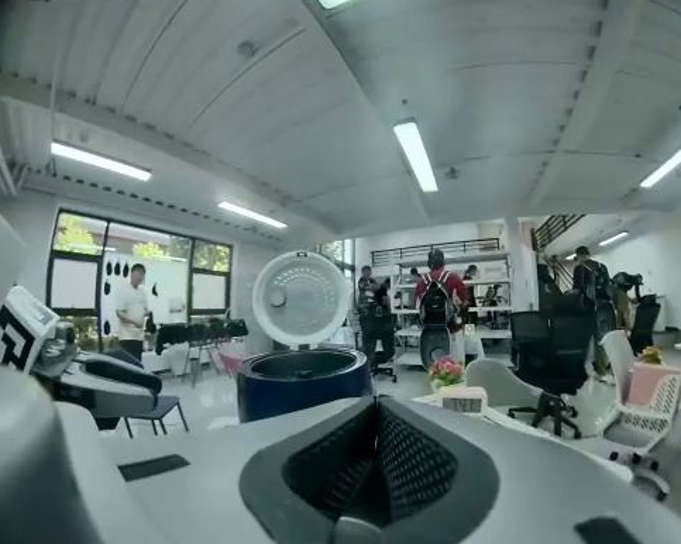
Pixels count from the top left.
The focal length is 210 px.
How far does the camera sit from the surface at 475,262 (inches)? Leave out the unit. 126
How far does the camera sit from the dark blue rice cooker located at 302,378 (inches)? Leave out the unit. 13
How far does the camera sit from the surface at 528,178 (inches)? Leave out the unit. 87
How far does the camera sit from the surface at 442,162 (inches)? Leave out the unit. 91
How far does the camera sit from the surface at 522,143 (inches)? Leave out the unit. 66
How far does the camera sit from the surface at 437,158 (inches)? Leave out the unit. 89
